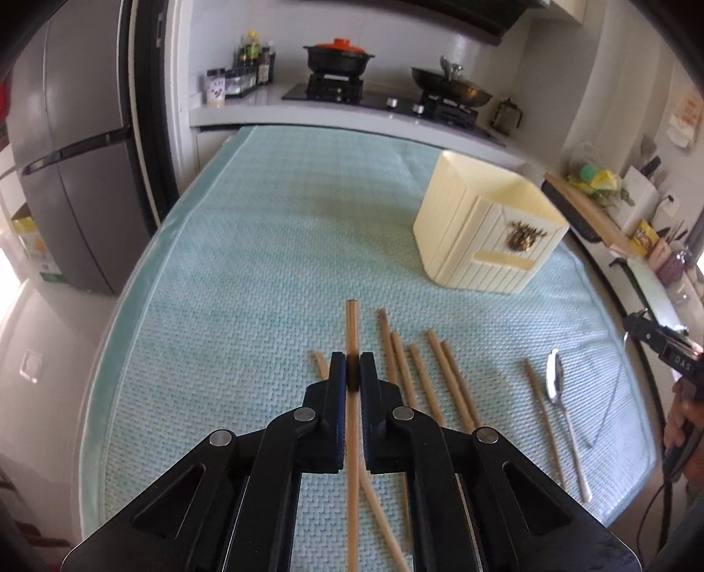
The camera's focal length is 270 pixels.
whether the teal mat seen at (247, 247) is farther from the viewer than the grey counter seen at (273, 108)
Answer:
No.
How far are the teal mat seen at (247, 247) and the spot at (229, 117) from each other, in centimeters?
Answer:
About 52.4 centimeters apart.
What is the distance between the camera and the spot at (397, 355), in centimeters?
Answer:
24.6 centimeters.
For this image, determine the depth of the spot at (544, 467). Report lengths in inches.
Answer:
The camera is 7.0 inches from the spot at (544, 467).
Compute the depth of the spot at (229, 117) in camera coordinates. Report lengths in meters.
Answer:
About 0.567 meters.
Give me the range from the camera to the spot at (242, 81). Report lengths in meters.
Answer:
It's roughly 0.612 meters from the lens.
